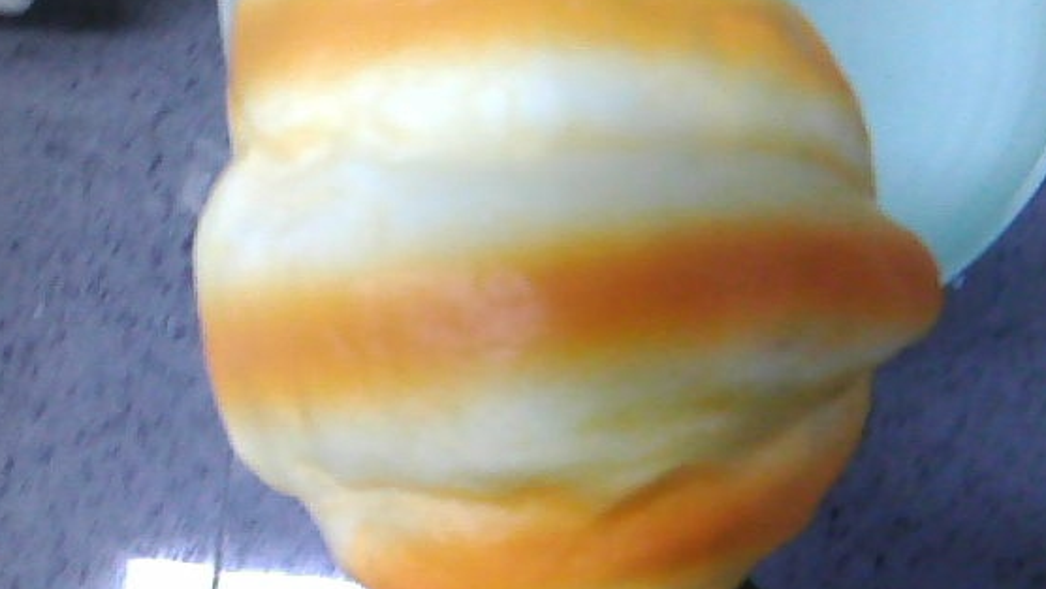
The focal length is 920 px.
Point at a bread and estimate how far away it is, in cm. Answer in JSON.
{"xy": [557, 285], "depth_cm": 7.1}
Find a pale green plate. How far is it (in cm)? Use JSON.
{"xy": [967, 59], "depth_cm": 22.4}
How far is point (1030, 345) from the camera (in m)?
0.227
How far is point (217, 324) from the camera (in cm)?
8.5
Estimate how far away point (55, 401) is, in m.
0.242
